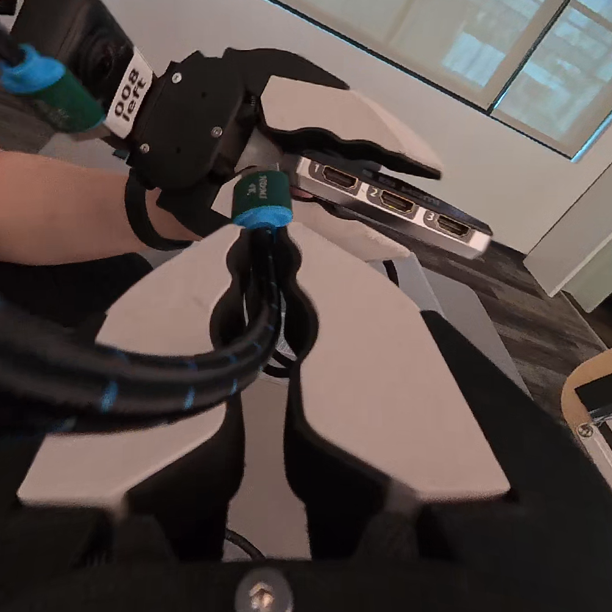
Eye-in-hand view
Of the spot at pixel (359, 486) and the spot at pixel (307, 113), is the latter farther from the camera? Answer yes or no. Yes
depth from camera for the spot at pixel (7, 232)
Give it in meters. 0.395
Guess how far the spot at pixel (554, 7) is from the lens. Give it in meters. 2.690
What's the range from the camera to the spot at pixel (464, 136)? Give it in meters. 3.079
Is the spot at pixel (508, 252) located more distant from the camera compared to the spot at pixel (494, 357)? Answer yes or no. Yes
